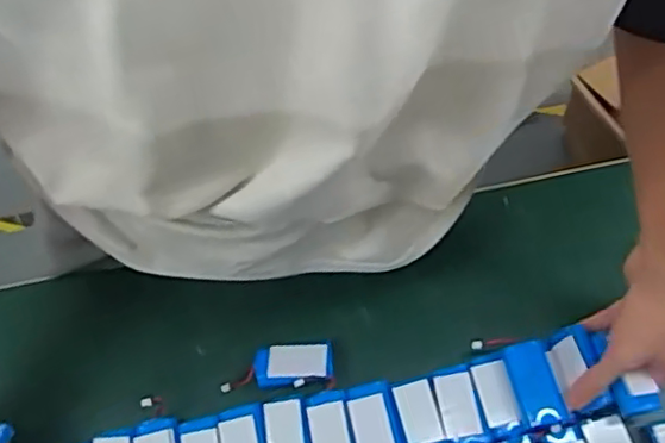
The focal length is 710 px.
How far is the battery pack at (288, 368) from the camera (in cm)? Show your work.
Endpoints: (253, 368), (332, 362)
Actual span ≈ 7.0 cm
Span in the image = √((332 − 253)² + (368 − 362)²) = 79 px
Depth = focal length × actual span ÷ span in the image = 710 × 7.0 ÷ 79 = 62.9 cm
